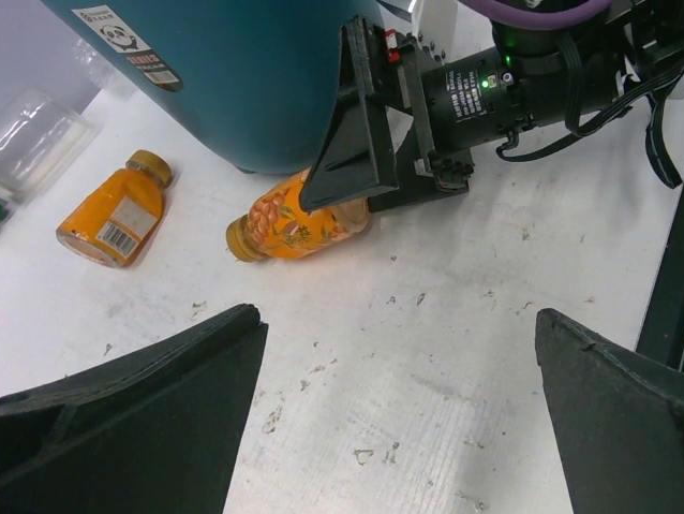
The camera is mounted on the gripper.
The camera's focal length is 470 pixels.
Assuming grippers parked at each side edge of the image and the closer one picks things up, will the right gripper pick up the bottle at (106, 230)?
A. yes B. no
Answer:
B.
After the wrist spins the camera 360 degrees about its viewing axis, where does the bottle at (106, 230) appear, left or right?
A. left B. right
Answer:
A.
